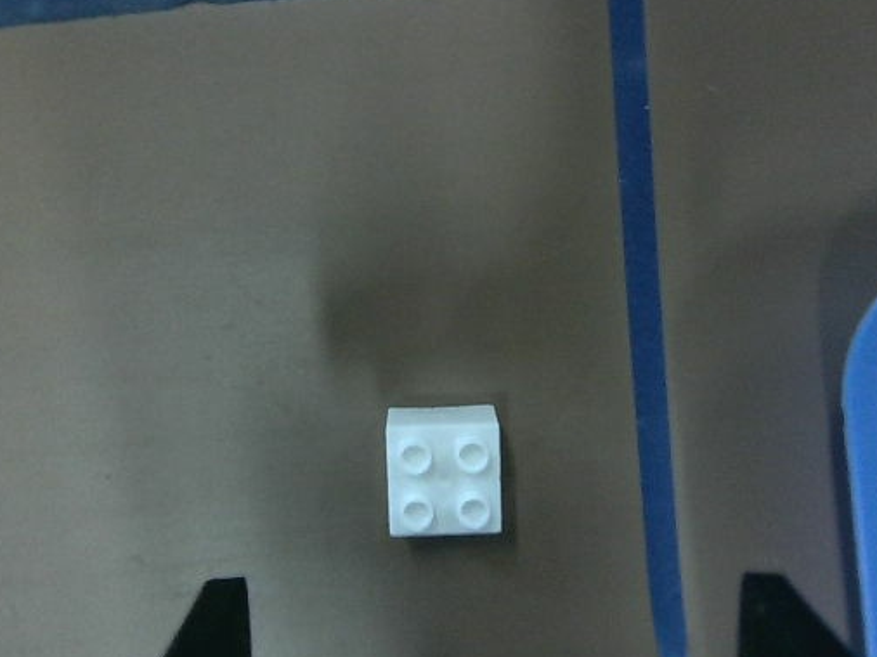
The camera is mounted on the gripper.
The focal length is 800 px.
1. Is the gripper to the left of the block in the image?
No
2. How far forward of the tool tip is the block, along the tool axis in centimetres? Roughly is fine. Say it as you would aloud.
Seven centimetres
